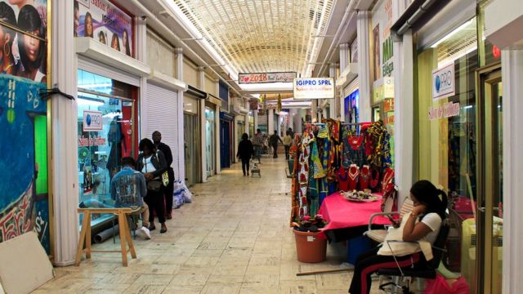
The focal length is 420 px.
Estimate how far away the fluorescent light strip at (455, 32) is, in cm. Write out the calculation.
Opposite edges: (430, 47), (474, 19)
Physical size ≈ 43.2 cm
Size in the image = √((474 − 430)² + (47 − 19)²) = 52 px
Distance = focal length × physical size ÷ size in the image = 420 × 43.2 ÷ 52 = 348.9 cm
